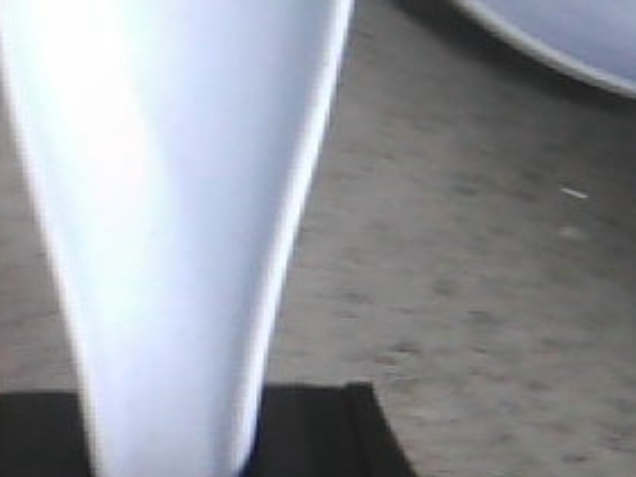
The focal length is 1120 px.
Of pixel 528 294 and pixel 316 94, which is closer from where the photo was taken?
pixel 316 94

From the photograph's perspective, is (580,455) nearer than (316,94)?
No

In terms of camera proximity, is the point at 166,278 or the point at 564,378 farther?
the point at 564,378

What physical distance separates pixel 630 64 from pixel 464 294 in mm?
77

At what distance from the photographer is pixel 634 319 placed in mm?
320

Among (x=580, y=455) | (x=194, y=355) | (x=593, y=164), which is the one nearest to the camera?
(x=194, y=355)

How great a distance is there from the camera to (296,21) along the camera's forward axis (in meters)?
0.112

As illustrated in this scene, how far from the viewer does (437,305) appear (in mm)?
315

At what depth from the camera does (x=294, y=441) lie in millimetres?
103

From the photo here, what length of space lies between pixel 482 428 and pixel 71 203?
213mm

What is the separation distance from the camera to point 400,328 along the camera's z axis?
31.2cm

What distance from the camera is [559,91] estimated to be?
34.0cm

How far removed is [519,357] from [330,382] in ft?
0.166

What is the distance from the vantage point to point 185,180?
11.1 centimetres

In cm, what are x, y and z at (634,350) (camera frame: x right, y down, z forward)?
(8.3, 3.0, 31.7)

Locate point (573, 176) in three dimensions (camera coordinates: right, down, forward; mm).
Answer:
(72, -18, 332)

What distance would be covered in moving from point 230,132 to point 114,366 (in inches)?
1.02

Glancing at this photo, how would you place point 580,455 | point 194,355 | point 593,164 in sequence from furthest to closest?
point 593,164 > point 580,455 > point 194,355

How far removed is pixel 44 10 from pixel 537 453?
22.3cm

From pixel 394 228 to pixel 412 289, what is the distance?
1.8cm

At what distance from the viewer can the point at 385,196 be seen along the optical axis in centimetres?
32.4

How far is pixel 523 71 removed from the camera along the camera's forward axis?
341 mm

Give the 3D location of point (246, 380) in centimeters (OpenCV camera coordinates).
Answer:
(-0.7, 1.3, 10.5)
